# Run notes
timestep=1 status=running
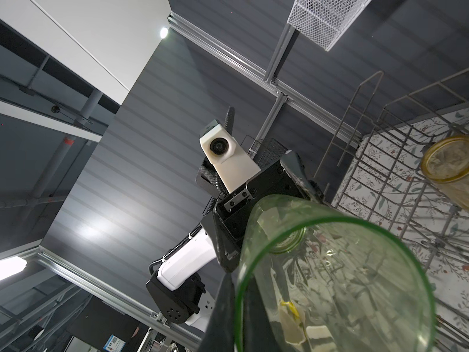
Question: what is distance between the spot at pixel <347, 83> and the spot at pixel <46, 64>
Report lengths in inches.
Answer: 106.8 inches

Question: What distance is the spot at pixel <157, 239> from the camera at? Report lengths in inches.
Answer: 32.1 inches

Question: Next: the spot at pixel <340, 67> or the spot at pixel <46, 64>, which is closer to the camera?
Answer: the spot at pixel <340, 67>

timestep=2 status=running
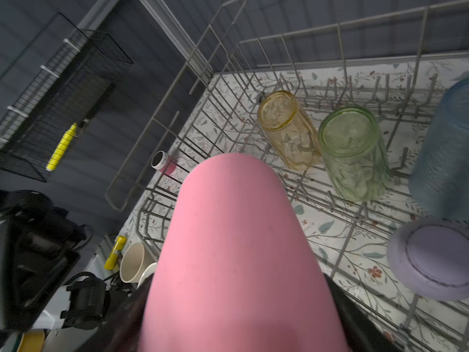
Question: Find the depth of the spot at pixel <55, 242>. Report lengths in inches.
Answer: 7.4 inches

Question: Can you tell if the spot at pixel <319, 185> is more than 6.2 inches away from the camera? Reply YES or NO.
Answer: YES

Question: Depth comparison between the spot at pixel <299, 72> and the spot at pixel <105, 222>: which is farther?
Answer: the spot at pixel <105, 222>

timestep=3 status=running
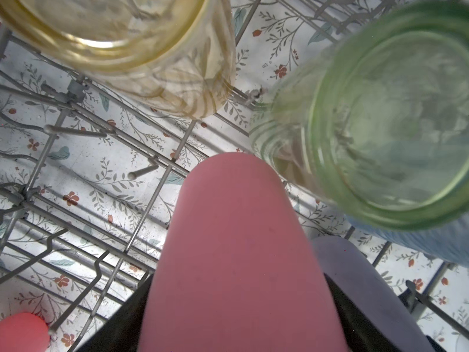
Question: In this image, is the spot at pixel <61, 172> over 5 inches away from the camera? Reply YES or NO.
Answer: YES

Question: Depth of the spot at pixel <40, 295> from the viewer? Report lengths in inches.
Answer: 9.8 inches

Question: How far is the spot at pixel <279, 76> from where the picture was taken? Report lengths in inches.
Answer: 8.8 inches

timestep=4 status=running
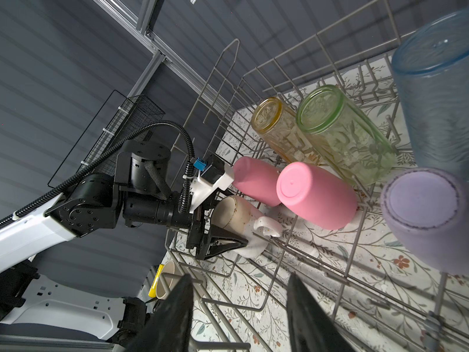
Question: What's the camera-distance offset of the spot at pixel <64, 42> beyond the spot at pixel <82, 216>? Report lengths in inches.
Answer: 13.6 inches

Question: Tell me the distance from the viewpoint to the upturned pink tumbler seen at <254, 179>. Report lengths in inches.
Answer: 14.3 inches

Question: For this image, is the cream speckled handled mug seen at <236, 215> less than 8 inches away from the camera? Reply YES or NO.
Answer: NO

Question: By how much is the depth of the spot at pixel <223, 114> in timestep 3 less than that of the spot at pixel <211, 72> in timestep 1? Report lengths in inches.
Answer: 23.8 inches

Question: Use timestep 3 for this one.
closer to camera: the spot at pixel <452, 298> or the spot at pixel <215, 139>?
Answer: the spot at pixel <215, 139>

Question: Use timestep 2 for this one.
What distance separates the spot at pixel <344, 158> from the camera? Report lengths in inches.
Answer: 8.3 inches

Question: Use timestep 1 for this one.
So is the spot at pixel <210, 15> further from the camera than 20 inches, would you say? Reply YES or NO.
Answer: YES

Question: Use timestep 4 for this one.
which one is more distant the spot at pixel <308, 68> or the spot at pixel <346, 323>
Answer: the spot at pixel <308, 68>

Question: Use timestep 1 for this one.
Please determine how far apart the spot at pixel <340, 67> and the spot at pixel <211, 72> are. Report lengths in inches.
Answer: 19.7 inches

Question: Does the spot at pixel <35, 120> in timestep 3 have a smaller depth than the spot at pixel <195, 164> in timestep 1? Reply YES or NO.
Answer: YES

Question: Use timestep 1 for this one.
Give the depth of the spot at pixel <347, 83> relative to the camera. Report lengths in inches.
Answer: 25.0 inches

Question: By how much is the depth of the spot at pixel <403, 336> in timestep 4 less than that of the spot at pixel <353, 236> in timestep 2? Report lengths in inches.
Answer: 4.1 inches

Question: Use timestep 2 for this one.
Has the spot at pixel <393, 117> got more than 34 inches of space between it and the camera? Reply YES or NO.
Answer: NO

